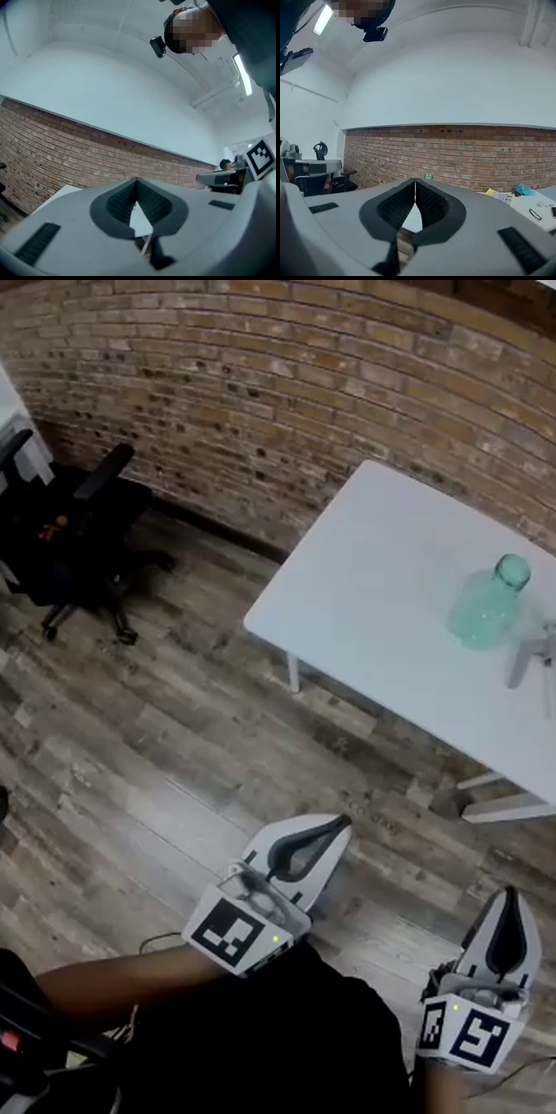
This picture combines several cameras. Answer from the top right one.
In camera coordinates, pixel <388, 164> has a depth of 118.3 cm.
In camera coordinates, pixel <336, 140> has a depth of 167.9 cm.
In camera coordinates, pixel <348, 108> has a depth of 170.2 cm.
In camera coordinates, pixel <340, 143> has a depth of 175.9 cm.
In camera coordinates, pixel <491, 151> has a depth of 71.7 cm.
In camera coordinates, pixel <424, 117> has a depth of 89.4 cm.
